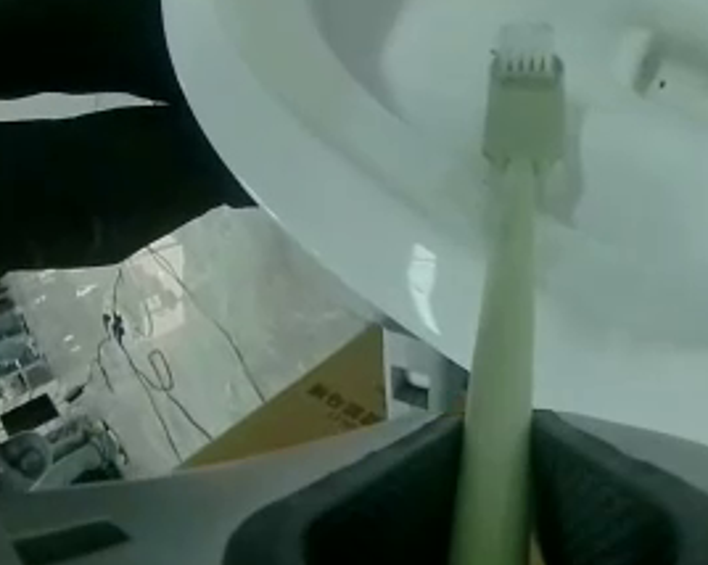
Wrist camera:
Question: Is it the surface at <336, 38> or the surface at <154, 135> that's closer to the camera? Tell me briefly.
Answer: The surface at <336, 38>, it seems.

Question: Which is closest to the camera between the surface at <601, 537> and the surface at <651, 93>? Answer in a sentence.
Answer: The surface at <601, 537> is closer to the camera.

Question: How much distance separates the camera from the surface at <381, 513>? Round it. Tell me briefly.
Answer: Roughly 8 centimetres.

